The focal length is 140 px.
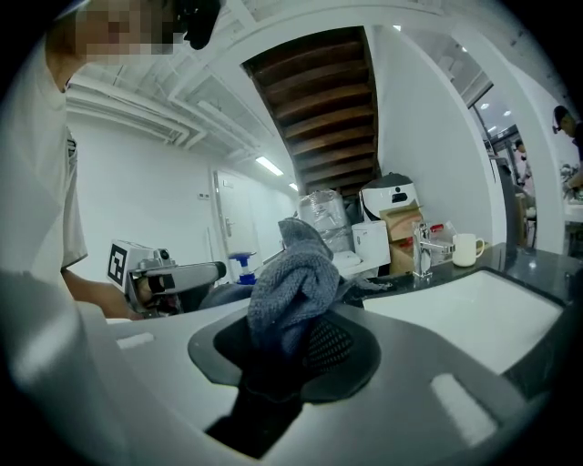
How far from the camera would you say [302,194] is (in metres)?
2.413

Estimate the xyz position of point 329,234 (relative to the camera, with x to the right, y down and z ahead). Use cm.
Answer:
(40.2, 4.6, 137.3)

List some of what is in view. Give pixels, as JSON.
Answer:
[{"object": "dispenser", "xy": [243, 262]}, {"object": "cloth", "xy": [291, 286]}, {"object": "tap", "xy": [422, 251]}, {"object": "mug", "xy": [468, 248]}]

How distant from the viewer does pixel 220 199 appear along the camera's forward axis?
2.110m

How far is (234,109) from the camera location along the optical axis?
1461 millimetres

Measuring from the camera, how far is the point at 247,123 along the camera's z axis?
1779mm

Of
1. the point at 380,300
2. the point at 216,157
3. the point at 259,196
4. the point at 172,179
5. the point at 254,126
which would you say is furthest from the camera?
the point at 259,196

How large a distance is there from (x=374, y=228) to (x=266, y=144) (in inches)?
97.20

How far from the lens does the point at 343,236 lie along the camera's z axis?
133.3 centimetres

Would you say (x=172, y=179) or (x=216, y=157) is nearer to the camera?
(x=172, y=179)

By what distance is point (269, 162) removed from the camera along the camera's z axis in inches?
109.25

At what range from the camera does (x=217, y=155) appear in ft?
7.105

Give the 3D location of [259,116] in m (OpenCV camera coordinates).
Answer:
(-0.407, -1.519, 1.512)

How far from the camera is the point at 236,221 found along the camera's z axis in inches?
94.34

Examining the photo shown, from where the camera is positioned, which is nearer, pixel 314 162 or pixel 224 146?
pixel 314 162

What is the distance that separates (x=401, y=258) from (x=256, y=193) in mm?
3075

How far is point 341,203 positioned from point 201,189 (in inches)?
76.35

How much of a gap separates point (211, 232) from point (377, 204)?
2.132 metres
